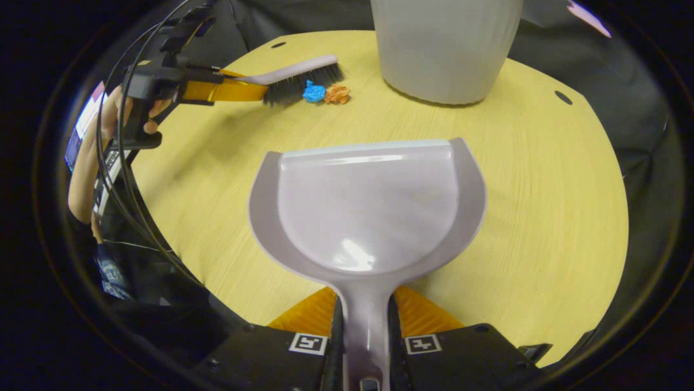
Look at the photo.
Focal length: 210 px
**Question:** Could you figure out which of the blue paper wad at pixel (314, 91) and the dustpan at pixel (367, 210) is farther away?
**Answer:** blue paper wad

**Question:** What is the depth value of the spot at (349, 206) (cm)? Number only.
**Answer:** 16.1

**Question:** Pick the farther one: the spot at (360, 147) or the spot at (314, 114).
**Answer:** spot at (314, 114)

